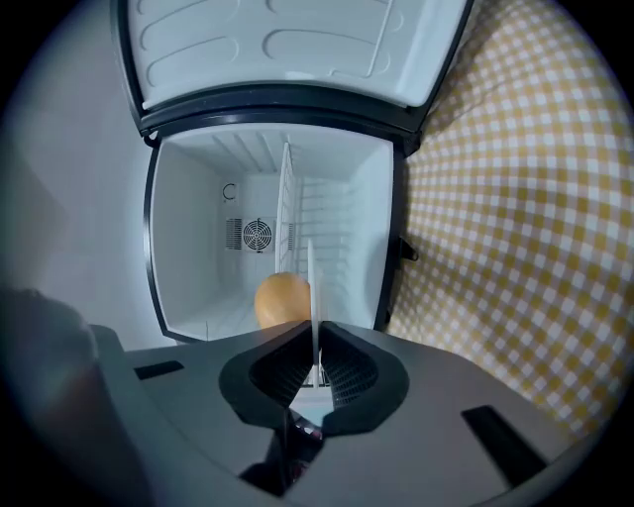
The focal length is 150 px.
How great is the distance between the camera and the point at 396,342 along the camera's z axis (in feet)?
0.232

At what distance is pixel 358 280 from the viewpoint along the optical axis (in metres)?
0.316

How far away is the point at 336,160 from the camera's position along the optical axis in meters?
0.292

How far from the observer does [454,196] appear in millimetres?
149

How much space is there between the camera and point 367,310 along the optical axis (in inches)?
10.76

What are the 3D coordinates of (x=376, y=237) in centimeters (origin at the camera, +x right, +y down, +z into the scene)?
(10.5, -2.2, 25.9)

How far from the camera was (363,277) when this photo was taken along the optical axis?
0.297m

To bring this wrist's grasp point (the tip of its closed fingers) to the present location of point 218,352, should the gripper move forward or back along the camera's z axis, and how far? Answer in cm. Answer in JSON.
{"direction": "back", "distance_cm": 5.1}

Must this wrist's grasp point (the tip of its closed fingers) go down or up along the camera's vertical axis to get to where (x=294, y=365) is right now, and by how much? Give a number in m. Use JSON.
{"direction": "down", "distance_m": 0.021}

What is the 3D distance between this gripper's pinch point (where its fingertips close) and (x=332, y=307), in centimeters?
29.8

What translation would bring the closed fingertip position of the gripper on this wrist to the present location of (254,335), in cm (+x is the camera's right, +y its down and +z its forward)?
(-3.1, -0.2, -2.9)

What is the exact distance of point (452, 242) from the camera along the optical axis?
15.5 centimetres

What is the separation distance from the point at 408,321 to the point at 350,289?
0.158 meters

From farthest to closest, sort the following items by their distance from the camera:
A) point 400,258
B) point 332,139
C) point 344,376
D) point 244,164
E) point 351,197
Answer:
point 351,197 → point 244,164 → point 400,258 → point 332,139 → point 344,376

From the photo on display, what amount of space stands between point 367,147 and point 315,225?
24.8 centimetres

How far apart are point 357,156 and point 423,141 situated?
12.6 cm

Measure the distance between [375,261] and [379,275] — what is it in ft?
0.088

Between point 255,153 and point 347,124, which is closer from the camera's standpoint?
point 347,124

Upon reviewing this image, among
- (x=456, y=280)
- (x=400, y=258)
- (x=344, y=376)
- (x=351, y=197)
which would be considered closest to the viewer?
(x=344, y=376)

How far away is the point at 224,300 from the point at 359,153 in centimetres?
48.7

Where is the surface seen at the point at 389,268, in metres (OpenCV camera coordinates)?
(0.122, 0.033, 0.240)

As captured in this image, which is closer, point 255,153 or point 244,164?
point 255,153

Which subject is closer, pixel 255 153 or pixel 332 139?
pixel 332 139

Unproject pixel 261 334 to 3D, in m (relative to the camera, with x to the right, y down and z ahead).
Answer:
(-0.034, 0.051, 0.080)

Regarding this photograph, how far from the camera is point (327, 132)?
20.0 cm

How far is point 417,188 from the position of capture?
219mm

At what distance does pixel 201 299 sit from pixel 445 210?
53.6cm
